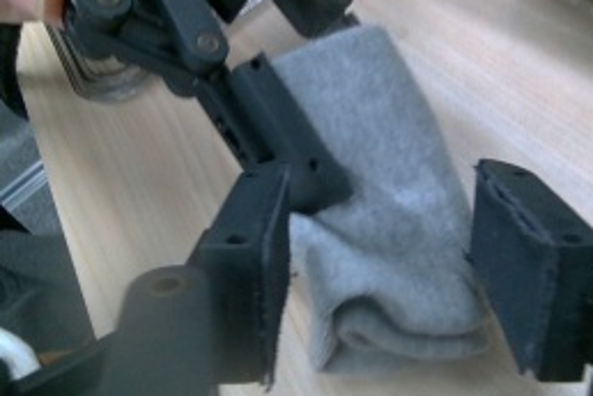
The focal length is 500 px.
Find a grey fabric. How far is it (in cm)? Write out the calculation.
Pixel: (378, 247)
Edges: (348, 31), (403, 365)
Size in the image = √((403 - 348)² + (365 - 31)²) = 338 px
True size ≈ 8.4 cm
Distance from the camera = focal length × true size / size in the image = 500 × 8.4 / 338 = 12.4 cm
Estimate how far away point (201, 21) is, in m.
0.110
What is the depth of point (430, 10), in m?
0.195
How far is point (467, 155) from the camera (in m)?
0.154
